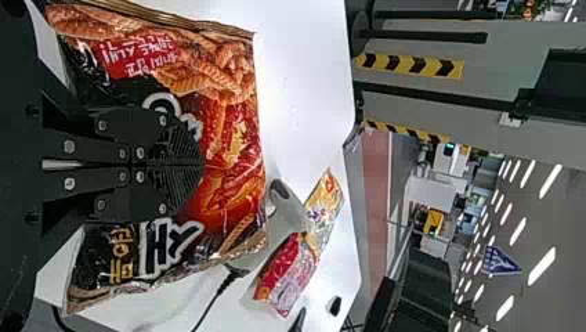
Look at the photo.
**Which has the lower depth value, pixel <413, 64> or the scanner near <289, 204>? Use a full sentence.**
Looking at pixel <413, 64> and the scanner near <289, 204>, what sits nearer the lens is the scanner near <289, 204>.

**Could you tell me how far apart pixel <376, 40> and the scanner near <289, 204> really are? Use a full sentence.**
The actual distance between pixel <376, 40> and the scanner near <289, 204> is close to 2.46 m.

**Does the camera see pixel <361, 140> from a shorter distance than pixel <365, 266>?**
Yes.

